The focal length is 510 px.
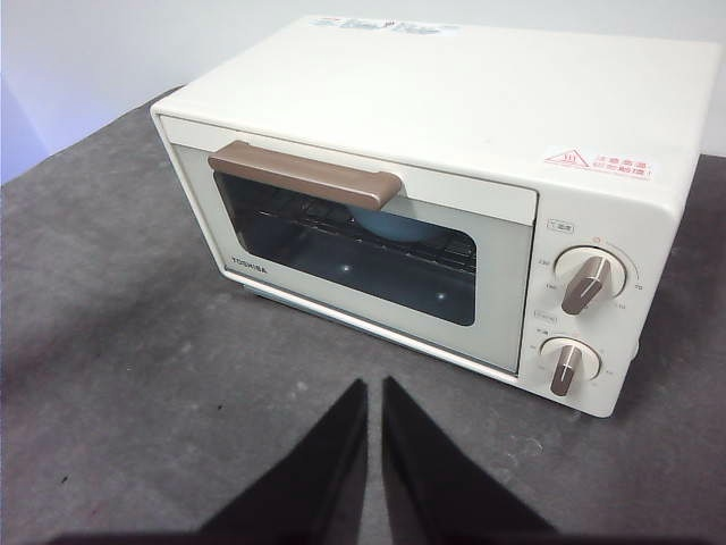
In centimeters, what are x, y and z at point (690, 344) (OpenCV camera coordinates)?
(26.1, 6.1, 42.2)

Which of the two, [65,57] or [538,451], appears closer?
[538,451]

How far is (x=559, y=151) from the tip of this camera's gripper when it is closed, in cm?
20.5

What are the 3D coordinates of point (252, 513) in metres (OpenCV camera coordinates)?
(-0.016, 0.033, 0.070)

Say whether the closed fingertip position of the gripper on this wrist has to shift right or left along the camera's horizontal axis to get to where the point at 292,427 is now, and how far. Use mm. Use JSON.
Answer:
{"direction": "left", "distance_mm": 64}

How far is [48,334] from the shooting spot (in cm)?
51.1

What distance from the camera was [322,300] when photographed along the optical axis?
0.450m

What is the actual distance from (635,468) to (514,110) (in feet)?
0.834

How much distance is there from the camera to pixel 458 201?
294mm

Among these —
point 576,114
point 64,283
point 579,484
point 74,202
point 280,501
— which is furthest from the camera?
point 74,202

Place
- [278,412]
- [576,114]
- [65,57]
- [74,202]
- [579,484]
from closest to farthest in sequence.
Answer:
[576,114] → [579,484] → [278,412] → [74,202] → [65,57]

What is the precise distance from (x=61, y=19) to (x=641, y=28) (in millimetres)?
999

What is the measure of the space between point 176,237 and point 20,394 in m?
0.228

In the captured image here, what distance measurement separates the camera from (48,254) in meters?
0.611

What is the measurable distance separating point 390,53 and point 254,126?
136 mm

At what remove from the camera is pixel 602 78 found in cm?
33.5

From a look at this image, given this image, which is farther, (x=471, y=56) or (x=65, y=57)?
(x=65, y=57)

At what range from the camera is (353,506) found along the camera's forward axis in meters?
0.096

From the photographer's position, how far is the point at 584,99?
0.316m

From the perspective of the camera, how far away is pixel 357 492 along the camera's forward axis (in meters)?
0.101

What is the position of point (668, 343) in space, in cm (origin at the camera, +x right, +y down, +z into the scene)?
(24.5, 6.0, 42.5)

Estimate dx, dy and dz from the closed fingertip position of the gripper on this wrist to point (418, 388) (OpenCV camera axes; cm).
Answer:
(3.7, 6.7, 29.5)

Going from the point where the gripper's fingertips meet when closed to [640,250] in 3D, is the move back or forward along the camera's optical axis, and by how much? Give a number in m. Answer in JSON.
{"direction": "forward", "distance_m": 0.131}

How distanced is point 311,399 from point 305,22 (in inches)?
13.81

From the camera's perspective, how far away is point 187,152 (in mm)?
402

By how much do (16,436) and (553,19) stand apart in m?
0.684

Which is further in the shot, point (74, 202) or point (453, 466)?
point (74, 202)
